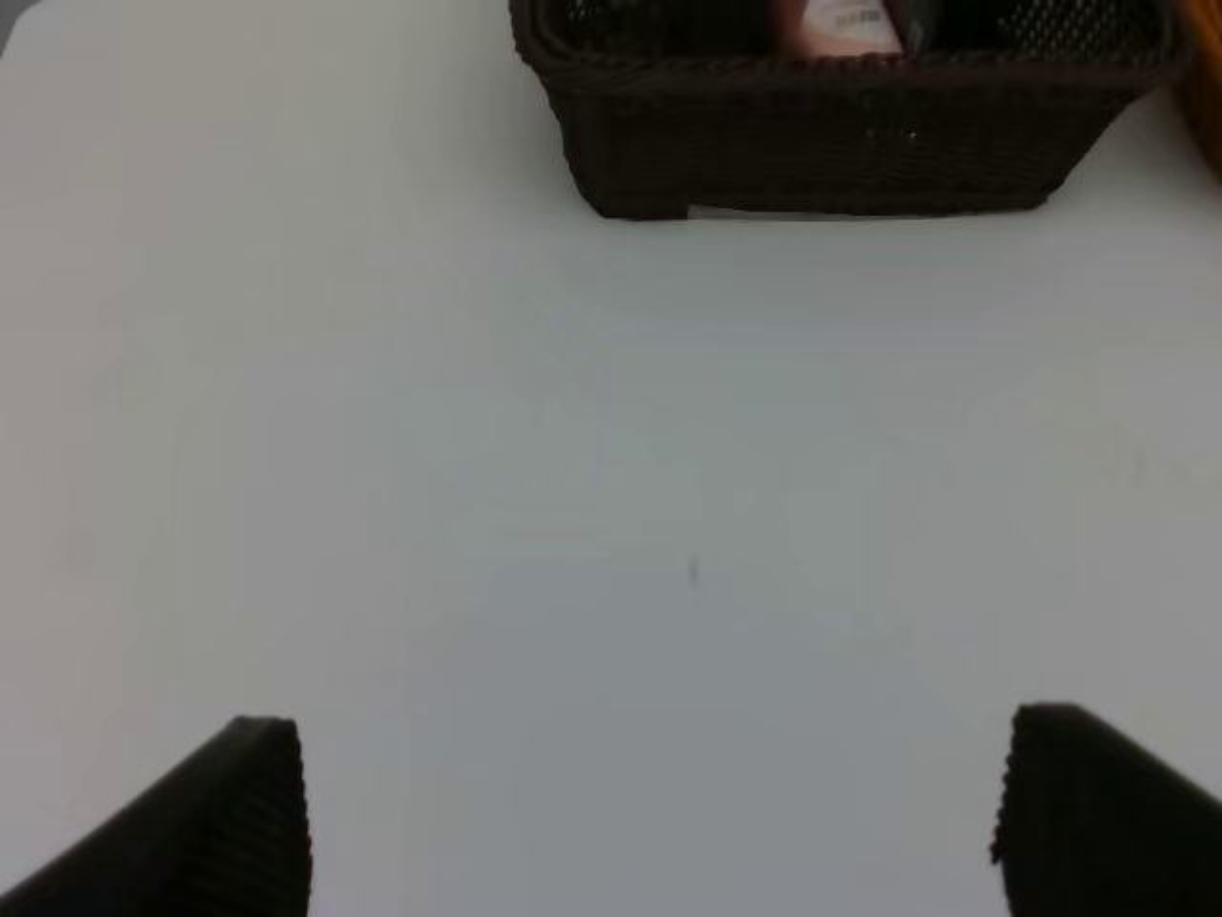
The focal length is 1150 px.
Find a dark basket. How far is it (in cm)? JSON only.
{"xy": [841, 134], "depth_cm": 52.4}
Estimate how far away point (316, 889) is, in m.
0.388
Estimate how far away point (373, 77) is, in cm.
61.3
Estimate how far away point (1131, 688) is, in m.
0.447
